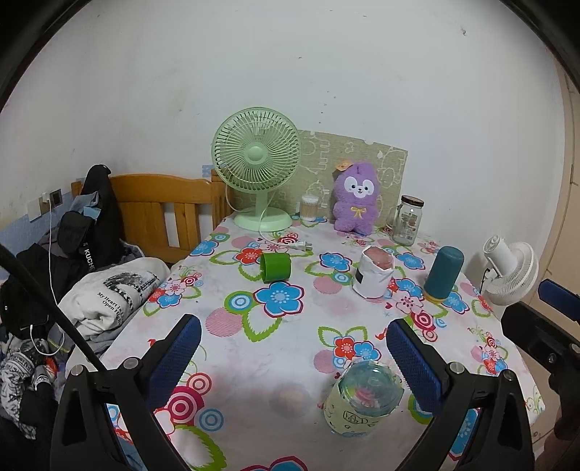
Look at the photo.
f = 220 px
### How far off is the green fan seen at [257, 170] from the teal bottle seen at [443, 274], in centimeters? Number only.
45.4

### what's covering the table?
it's a white cloth printed with colourful flowers.

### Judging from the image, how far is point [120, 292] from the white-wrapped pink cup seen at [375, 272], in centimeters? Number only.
54.8

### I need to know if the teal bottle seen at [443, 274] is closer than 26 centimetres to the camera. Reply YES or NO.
NO

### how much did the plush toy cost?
can't tell from the photo

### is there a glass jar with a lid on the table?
yes, there is

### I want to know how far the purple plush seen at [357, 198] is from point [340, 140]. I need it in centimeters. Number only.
19.9

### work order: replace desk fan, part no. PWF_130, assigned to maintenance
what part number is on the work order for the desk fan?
the part number is PWF_130.

